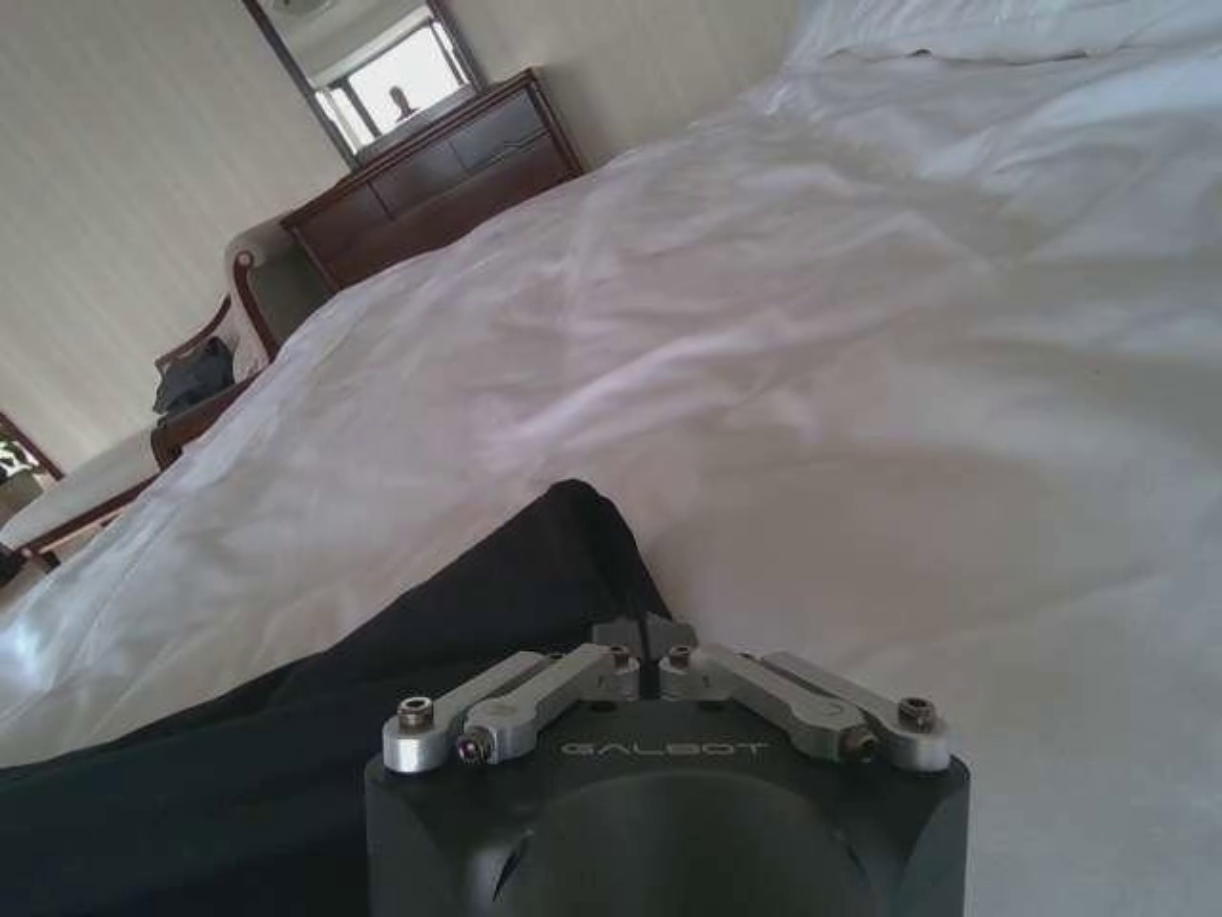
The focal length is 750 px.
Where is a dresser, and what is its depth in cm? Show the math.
Position in the image: (499, 151)
Edges: (306, 251), (556, 119)
Size in pixels = √((556 − 306)² + (251 − 119)²) = 283 px
Actual size ≈ 112.8 cm
Depth = focal length × actual size / size in pixels = 750 × 112.8 / 283 = 298.9 cm
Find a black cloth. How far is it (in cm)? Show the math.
Position in the image: (197, 377)
Edges: (154, 397), (232, 356)
Size in pixels = √((232 − 154)² + (397 − 356)²) = 88 px
Actual size ≈ 38.2 cm
Depth = focal length × actual size / size in pixels = 750 × 38.2 / 88 = 325.6 cm
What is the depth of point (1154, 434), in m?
0.212
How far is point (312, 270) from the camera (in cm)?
329.6
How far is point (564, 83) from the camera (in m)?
3.150
